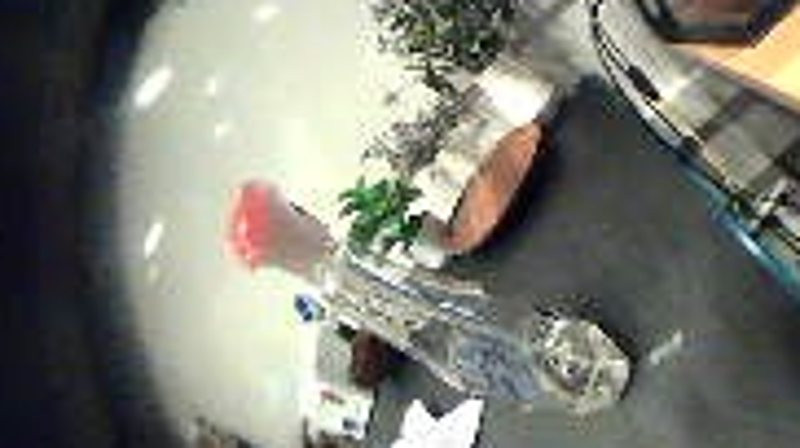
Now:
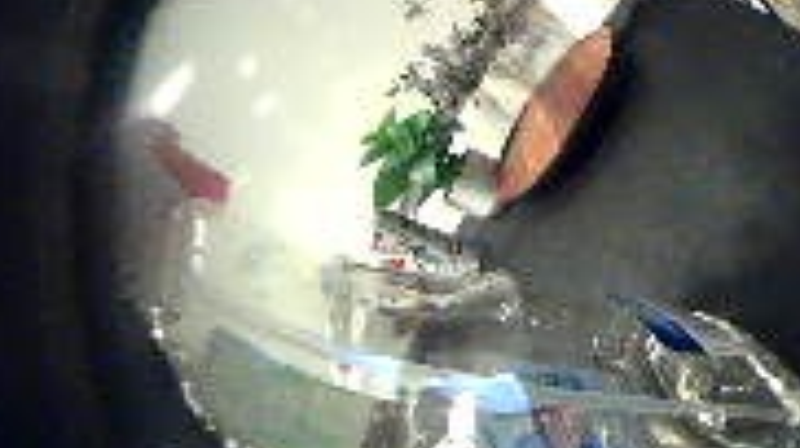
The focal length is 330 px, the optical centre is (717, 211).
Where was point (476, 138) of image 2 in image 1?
[432, 202]
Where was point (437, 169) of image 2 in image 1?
[400, 225]
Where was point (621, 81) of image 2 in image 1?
[546, 163]
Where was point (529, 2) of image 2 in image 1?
[477, 93]
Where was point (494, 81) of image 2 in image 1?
[447, 155]
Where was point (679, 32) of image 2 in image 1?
[587, 133]
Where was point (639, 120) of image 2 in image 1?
[554, 200]
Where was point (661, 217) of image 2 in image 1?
[562, 267]
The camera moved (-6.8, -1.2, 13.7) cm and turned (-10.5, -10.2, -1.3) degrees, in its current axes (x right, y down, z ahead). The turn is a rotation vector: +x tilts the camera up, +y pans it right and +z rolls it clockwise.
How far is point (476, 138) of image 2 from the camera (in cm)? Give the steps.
Match in image 1: (432, 202)
Lens distortion: too large to triangulate
Depth ~ 49.7 cm
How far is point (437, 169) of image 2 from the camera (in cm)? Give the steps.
Match in image 1: (400, 225)
Lens distortion: too large to triangulate
Depth ~ 35.0 cm
